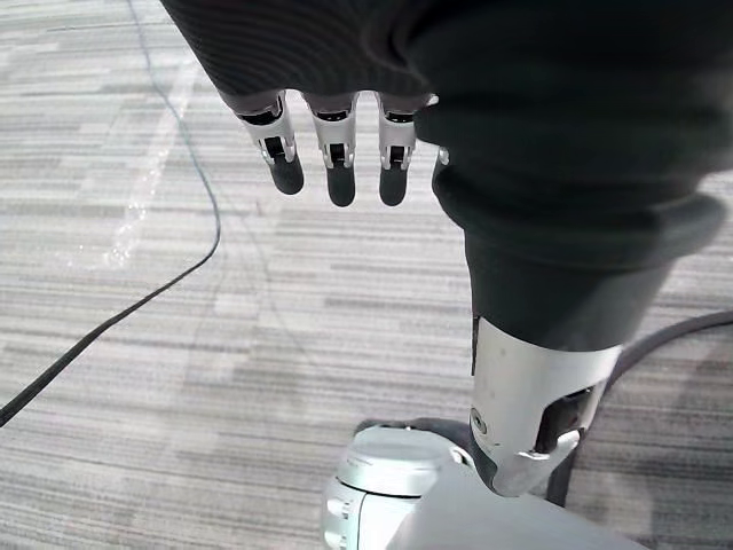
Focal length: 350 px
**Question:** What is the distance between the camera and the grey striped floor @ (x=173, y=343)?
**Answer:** 0.666 m

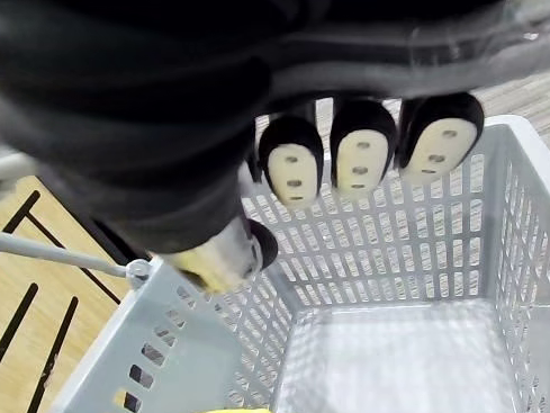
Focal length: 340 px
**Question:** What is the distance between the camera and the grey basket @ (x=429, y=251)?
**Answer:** 0.315 m

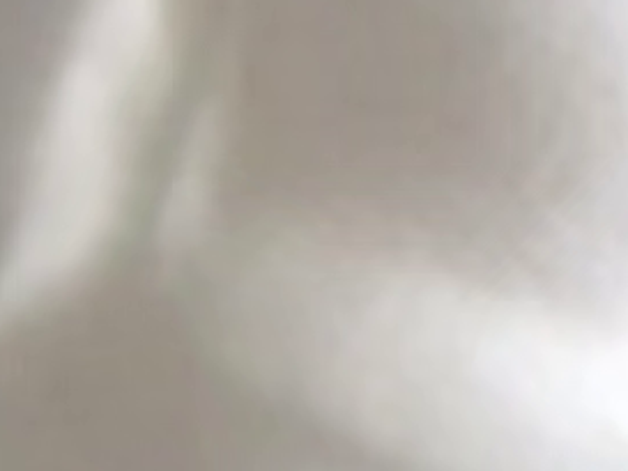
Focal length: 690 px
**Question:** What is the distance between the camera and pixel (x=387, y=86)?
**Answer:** 0.064 m

